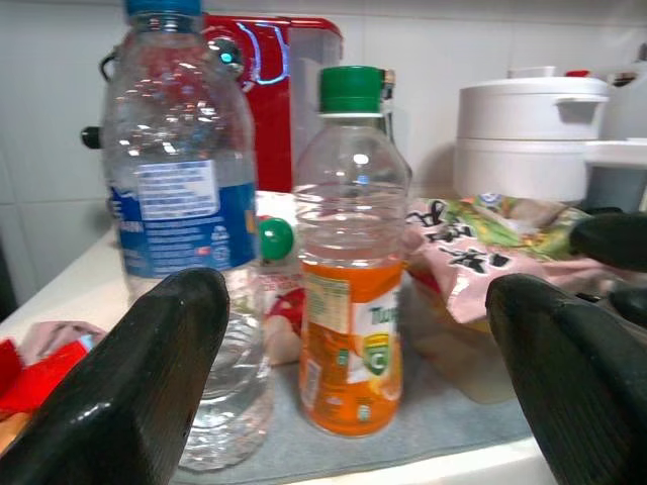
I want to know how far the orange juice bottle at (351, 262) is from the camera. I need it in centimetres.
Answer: 18.9 centimetres, roughly.
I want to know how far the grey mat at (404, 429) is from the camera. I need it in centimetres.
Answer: 22.3 centimetres, roughly.
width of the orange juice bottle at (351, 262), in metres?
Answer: About 0.048 metres across.
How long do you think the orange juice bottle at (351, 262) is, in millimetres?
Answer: Somewhere around 180 millimetres.
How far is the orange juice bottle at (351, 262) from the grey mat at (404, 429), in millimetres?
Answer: I'd say 104 millimetres.
